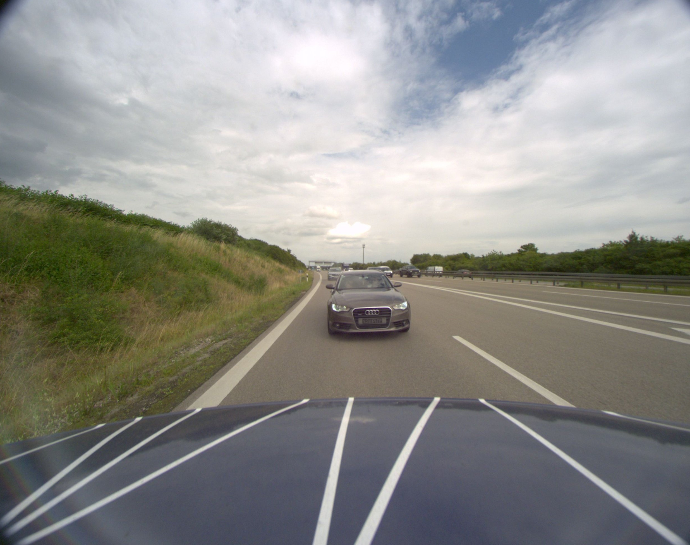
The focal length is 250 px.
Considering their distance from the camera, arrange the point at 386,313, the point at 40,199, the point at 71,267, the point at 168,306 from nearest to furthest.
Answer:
1. the point at 386,313
2. the point at 71,267
3. the point at 168,306
4. the point at 40,199

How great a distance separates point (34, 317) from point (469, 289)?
18815 mm

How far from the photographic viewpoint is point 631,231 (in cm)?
2948

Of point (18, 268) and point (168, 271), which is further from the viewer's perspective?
point (168, 271)

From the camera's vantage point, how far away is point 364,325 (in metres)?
5.00

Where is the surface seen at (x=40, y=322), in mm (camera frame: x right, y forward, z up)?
(-6854, 5932, -1123)

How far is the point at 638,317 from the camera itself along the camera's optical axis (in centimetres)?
727

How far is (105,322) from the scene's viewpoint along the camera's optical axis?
6.41 m

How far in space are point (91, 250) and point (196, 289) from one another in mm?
3780

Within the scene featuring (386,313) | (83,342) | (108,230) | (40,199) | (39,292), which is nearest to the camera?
(386,313)

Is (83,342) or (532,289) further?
(532,289)

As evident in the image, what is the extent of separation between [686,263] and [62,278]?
45.6m

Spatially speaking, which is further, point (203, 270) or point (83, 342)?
point (203, 270)

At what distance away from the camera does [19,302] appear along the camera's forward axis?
6.12 m

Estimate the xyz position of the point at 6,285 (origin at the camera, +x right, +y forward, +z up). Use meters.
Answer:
(-7.87, 6.14, -0.31)

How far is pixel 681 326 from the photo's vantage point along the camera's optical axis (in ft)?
20.2

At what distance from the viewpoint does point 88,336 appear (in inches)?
238

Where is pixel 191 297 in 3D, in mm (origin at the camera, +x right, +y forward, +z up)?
(-6055, 10200, -998)

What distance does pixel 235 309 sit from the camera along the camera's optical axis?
11886mm

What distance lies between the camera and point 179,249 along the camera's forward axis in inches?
676

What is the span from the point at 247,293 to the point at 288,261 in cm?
4846

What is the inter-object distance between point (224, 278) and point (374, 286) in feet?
42.7

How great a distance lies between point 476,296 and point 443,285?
7778mm
